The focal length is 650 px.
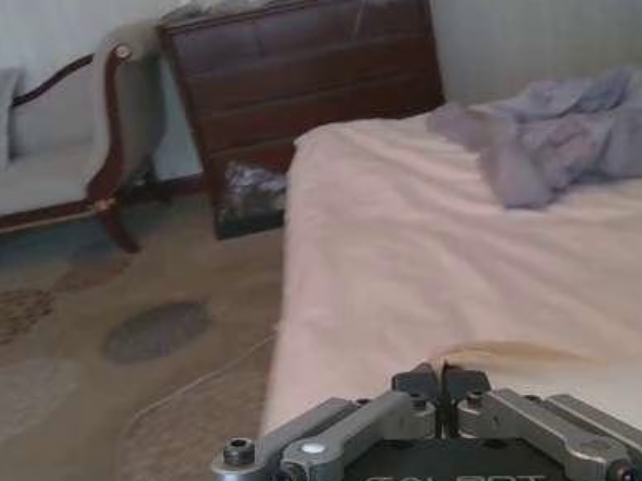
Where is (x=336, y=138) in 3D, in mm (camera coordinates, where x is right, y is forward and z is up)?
(38, 1439, 225)

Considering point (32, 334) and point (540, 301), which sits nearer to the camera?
point (540, 301)

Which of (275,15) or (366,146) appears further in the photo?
(275,15)

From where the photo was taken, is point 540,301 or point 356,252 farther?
point 356,252

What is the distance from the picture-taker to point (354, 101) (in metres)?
2.95

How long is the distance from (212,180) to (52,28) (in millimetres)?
1110

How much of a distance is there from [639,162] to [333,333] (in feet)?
1.84

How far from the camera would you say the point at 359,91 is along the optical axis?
115.19 inches

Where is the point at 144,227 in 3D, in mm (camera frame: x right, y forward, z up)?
(-818, 3199, 63)

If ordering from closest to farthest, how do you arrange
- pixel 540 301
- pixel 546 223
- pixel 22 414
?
pixel 540 301 → pixel 546 223 → pixel 22 414

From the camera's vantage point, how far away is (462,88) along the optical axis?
340.5cm

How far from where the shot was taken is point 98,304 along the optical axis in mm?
2490

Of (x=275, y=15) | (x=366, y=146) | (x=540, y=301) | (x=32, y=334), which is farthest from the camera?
(x=275, y=15)

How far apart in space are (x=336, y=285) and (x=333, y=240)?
0.15 metres

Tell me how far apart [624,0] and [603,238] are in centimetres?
300.7

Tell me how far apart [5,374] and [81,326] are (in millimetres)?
284

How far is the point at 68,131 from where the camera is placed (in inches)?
130.46

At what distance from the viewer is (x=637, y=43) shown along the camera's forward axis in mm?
3300

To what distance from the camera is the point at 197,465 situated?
1.53 m

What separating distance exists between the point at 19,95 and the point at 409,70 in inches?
75.51

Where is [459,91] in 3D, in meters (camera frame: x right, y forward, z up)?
(0.739, 3.407, 0.793)

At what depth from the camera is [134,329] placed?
2.24 metres

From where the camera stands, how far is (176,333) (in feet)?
7.10
